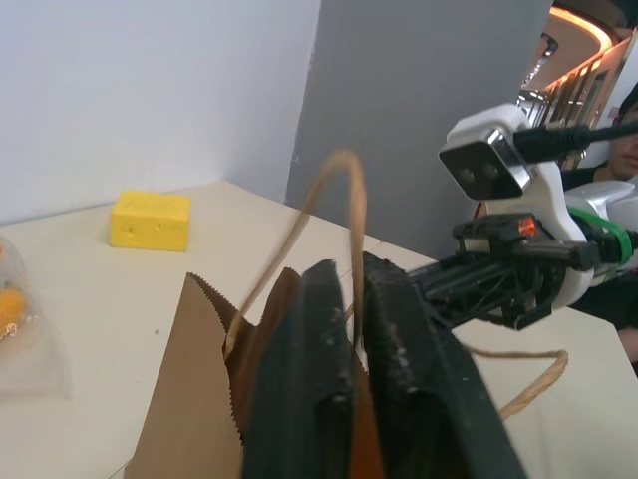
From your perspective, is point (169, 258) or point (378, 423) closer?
point (378, 423)

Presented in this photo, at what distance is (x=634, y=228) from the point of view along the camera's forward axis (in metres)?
0.222

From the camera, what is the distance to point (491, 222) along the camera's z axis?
204 millimetres

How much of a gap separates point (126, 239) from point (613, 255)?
50.3 cm

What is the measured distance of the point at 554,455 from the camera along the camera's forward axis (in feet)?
1.112

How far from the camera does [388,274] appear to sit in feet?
0.272

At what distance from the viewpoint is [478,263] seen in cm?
19.1

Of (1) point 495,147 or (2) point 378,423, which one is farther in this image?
(1) point 495,147

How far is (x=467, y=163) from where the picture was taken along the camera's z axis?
196mm

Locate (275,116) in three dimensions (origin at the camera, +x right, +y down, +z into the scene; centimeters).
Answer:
(-10.1, -29.0, 90.8)

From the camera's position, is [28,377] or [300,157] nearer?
[28,377]

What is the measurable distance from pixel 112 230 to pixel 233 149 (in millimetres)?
394

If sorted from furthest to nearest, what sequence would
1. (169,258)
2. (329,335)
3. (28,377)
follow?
(169,258), (28,377), (329,335)

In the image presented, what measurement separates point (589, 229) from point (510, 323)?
2.80 inches

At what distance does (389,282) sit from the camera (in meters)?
0.079

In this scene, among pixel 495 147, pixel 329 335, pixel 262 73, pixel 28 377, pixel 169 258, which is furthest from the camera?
pixel 262 73

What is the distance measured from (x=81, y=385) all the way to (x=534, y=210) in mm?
345

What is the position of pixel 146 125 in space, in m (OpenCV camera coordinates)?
(-0.278, -0.187, 0.628)

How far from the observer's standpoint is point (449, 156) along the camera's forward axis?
0.201m

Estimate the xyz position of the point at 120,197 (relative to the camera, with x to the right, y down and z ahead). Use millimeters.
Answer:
(-269, -60, 528)

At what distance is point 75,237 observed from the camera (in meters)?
0.509

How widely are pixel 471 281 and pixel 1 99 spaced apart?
0.548m

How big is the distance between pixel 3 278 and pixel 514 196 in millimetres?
424
